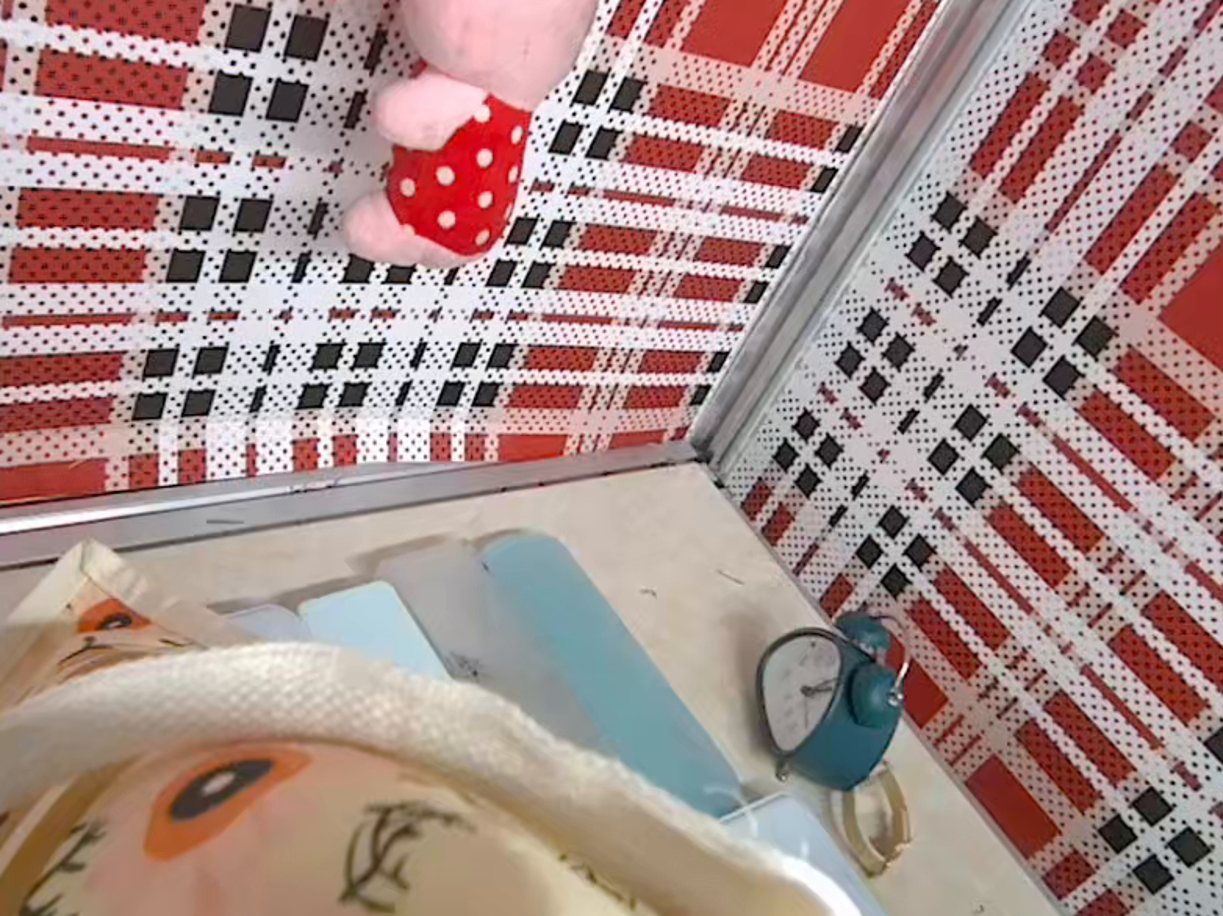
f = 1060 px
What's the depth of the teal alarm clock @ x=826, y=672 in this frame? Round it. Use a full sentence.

Seen from the camera, the teal alarm clock @ x=826, y=672 lies at a depth of 67 centimetres.

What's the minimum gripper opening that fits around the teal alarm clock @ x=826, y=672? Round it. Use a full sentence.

For the teal alarm clock @ x=826, y=672, the width is 9 centimetres.

